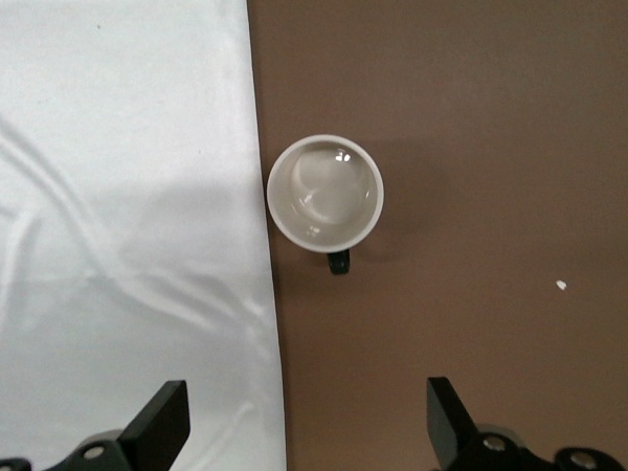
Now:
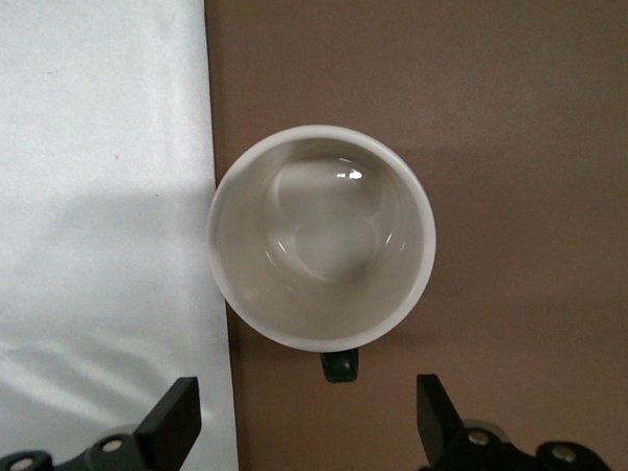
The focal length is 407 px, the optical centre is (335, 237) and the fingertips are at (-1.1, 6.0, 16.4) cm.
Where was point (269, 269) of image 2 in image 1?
[295, 217]
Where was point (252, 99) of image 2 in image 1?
[282, 115]
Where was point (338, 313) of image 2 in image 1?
[337, 235]
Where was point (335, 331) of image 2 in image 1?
[334, 241]
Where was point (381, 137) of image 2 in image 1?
[360, 134]
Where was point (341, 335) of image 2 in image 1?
[337, 243]
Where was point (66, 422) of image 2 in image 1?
[169, 321]
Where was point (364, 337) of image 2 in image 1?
[349, 243]
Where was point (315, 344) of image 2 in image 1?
[324, 248]
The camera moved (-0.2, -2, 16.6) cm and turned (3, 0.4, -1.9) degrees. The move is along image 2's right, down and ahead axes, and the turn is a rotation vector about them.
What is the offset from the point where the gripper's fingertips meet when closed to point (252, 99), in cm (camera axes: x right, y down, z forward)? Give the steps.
Same point in image 1: (282, 115)
Lens distortion: small
Corrected for the turn = (282, 115) rotated by (-3, -0.4, 1.9) degrees = (284, 136)
Parallax in y = 136 - 99 = 37 px
Pixels from centre = 136 - 237 = -101 px
Depth = (focal length * move down - pixels from centre * move ahead) / parallax = (407 * (-2) - (-101) * 16.6) / 37 = (-814 - (-1676.6)) / 37 = 862.6 / 37 = 23.3 cm
Right of the camera = (x - centre x) * depth / focal length = (252 - 335) * 23.3 / 407 = -4.8 cm
Down from the camera = (y - centre y) * depth / focal length = (99 - 237) * 23.3 / 407 = -7.9 cm
From the fingertips = (right, down, depth) - fingertips = (-4.8, -7.9, 23.3) - (-1.1, 6.0, 16.4) = (-3.7, -13.9, 6.9) cm
Between the fingers? no
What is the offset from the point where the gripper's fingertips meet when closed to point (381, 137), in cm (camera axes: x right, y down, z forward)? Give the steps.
Same point in image 1: (360, 134)
Lens distortion: small
Corrected for the turn = (360, 134) rotated by (-3, -0.4, 1.9) degrees = (360, 157)
Parallax in x = 360 - 381 = -21 px
Pixels from centre = 360 - 335 = 25 px
Depth = (focal length * move right - pixels from centre * move ahead) / parallax = (407 * (-0.2) - 25 * 16.6) / (-21) = (-81.4 - 415) / (-21) = -496.4 / (-21) = 23.6 cm
Right of the camera = (x - centre x) * depth / focal length = (381 - 335) * 23.6 / 407 = 2.7 cm
Down from the camera = (y - centre y) * depth / focal length = (137 - 237) * 23.6 / 407 = -5.8 cm
From the fingertips = (right, down, depth) - fingertips = (2.7, -5.8, 23.6) - (-1.1, 6.0, 16.4) = (3.8, -11.8, 7.2) cm
Between the fingers? no
